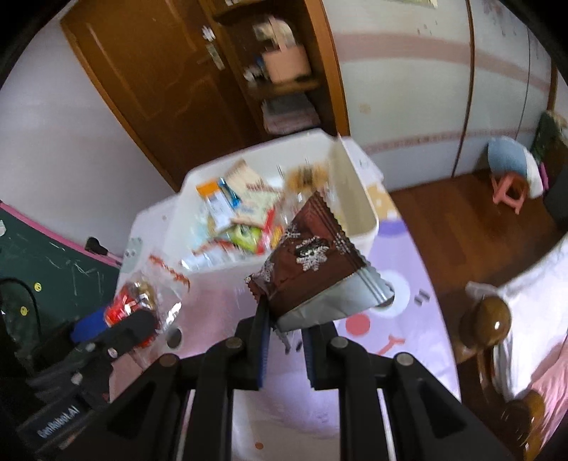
Which object, the brown snowflake packet at 312,262 or the wooden floor at 461,212, has more distance to the camera?

the wooden floor

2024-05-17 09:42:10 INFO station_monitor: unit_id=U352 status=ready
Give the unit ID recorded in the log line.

U352

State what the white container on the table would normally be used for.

Holding or storing small items

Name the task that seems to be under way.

Moving snack packets with a gripper

i need the depth for the surface at 382,362

roughly 2.7 inches

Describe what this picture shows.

A black gripper holds a brown and silver packet above a light purple table, with a white bin of assorted packets behind it and a wooden cabinet and floor in the background.

Depth to the surface at 351,118, please.

roughly 29.7 inches

camera to the surface at 234,197 distance pls

roughly 15.1 inches

